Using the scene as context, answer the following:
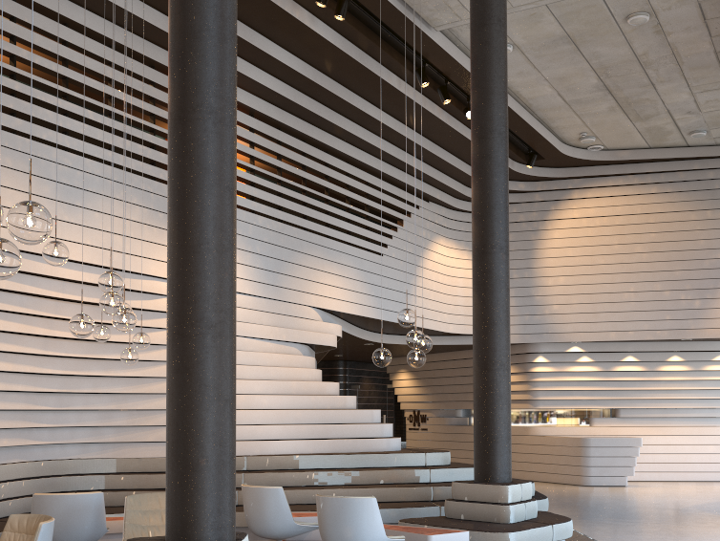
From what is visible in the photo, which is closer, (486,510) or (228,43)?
(228,43)

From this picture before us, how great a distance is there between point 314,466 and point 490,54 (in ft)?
16.0

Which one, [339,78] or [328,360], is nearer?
[339,78]

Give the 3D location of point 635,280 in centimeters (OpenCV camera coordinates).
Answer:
(510, 19, 1563)

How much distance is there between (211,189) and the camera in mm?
4593

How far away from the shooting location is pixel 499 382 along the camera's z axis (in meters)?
8.20

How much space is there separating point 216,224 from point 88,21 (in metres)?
5.10

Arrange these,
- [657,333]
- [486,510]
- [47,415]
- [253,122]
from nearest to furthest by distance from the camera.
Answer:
[486,510], [47,415], [253,122], [657,333]

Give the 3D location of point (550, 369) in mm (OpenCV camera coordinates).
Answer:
(3714, 1920, 16268)

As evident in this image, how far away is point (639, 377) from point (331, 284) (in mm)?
7216

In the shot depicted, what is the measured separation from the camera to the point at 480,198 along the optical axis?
854cm

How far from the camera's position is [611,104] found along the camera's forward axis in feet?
44.1

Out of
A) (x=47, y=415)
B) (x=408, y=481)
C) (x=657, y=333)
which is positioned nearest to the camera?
(x=47, y=415)

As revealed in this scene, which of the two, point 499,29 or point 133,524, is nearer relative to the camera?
point 133,524

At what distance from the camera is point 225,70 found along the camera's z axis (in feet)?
15.6

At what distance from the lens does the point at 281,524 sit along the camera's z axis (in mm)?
7203

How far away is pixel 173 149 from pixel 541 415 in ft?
44.5

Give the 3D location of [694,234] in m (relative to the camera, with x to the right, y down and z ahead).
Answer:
(6.09, -0.64, 15.46)

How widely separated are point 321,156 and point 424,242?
3411 mm

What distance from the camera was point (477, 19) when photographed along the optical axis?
8.85 m

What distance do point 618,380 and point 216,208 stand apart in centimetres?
1362

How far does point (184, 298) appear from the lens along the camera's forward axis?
448 cm

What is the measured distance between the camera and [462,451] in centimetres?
1823
